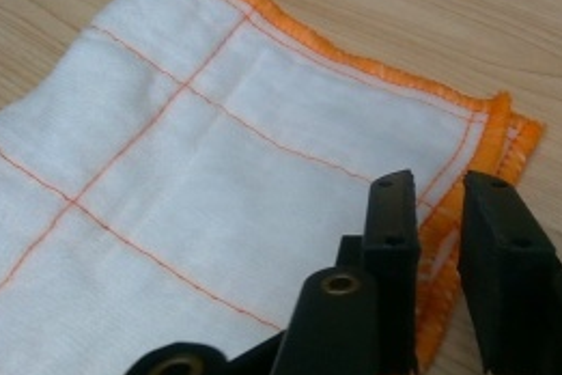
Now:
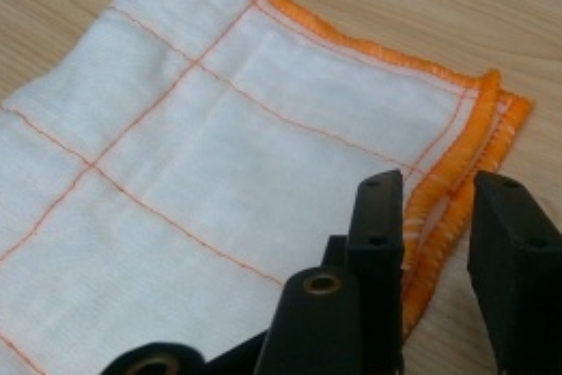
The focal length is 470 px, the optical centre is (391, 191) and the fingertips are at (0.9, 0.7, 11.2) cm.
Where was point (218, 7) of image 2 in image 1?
[208, 23]
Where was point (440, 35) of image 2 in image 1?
[445, 52]
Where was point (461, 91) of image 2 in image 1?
[469, 115]
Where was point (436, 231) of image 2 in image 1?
[444, 270]
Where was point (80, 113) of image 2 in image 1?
[60, 144]
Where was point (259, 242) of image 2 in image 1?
[258, 284]
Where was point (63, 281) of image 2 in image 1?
[43, 332]
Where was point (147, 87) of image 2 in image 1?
[133, 114]
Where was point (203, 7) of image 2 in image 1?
[192, 24]
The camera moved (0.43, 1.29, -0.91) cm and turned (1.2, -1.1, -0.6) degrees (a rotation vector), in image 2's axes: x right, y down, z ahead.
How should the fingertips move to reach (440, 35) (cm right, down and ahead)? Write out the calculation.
Match in image 1: (445, 52)
Lens distortion: small
Corrected for the turn = (445, 52) rotated by (-1.2, 1.1, 0.6) degrees = (455, 63)
Parallax in y = 63 - 35 = 28 px
Pixels from centre = 63 - 191 = -128 px
Depth = (focal length * move down - pixels from centre * move ahead) / parallax = (470 * 1.29 - (-128) * (-0.91)) / 28 = (606.3 - 116.48) / 28 = 489.82 / 28 = 17.5 cm
Right of the camera = (x - centre x) * depth / focal length = (440 - 391) * 17.5 / 470 = 1.8 cm
Down from the camera = (y - centre y) * depth / focal length = (35 - 191) * 17.5 / 470 = -5.8 cm
Offset = (right, down, depth) - fingertips = (1.8, -5.8, 17.5) - (0.9, 0.7, 11.2) = (0.9, -6.5, 6.3) cm
Between the fingers? no
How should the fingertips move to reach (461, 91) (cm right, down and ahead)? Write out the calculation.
Match in image 1: (469, 115)
Lens distortion: small
Corrected for the turn = (469, 115) rotated by (-1.2, 1.1, 0.6) degrees = (479, 126)
Parallax in y = 126 - 91 = 35 px
Pixels from centre = 126 - 191 = -65 px
Depth = (focal length * move down - pixels from centre * move ahead) / parallax = (470 * 1.29 - (-65) * (-0.91)) / 35 = (606.3 - 59.15) / 35 = 547.15 / 35 = 15.6 cm
Right of the camera = (x - centre x) * depth / focal length = (461 - 391) * 15.6 / 470 = 2.3 cm
Down from the camera = (y - centre y) * depth / focal length = (91 - 191) * 15.6 / 470 = -3.3 cm
Offset = (right, down, depth) - fingertips = (2.3, -3.3, 15.6) - (0.9, 0.7, 11.2) = (1.4, -4.0, 4.4) cm
Between the fingers? no
